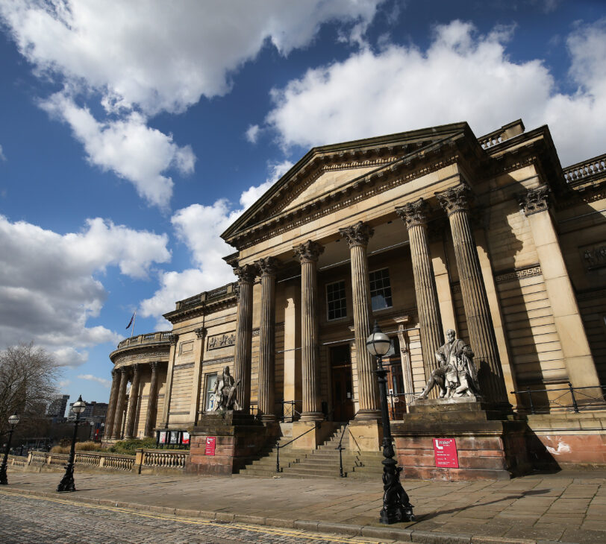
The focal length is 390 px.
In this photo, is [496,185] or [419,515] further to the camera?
[496,185]

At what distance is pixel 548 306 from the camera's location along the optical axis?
1389 centimetres

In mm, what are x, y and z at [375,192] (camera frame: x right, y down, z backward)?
(3222, -3519, -17328)

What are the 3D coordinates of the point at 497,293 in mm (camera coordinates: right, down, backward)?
(7448, 815, -14992)

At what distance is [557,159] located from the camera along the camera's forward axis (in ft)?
54.1

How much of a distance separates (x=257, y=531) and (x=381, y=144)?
1525 centimetres

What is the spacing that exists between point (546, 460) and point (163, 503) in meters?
10.6

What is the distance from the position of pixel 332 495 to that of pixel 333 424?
797 cm

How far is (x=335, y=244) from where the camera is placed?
64.8 ft

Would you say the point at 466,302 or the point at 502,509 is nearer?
the point at 502,509

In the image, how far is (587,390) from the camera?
12461mm

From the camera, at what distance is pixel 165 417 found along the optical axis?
30250 millimetres

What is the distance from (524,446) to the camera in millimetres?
11117

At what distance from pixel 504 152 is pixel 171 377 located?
28.0 meters

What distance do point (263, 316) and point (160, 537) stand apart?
542 inches

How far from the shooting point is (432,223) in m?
17.7

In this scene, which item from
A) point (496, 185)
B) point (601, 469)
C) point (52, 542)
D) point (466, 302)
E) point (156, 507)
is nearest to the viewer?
point (52, 542)

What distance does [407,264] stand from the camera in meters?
19.6

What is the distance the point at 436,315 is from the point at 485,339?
5.82ft

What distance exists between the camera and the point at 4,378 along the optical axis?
40312 millimetres

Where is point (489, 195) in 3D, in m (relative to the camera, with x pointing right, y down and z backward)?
(7.69, -3.16, -16.17)

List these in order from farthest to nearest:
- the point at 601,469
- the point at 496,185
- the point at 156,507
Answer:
the point at 496,185, the point at 601,469, the point at 156,507

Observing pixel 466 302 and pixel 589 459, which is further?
pixel 466 302
